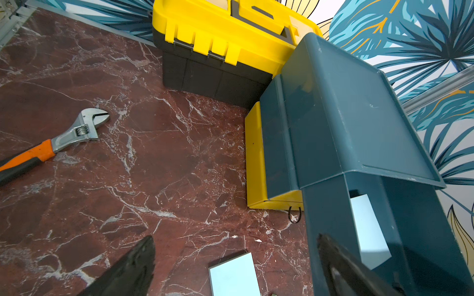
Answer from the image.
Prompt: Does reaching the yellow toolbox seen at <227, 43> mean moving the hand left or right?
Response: Left.

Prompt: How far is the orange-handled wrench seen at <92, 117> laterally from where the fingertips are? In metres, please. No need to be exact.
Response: Left 0.24 metres.

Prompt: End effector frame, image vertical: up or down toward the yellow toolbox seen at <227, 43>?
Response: Up.

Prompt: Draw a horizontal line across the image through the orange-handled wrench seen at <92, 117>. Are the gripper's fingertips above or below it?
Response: Below.

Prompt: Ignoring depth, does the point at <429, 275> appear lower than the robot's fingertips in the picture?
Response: Yes.

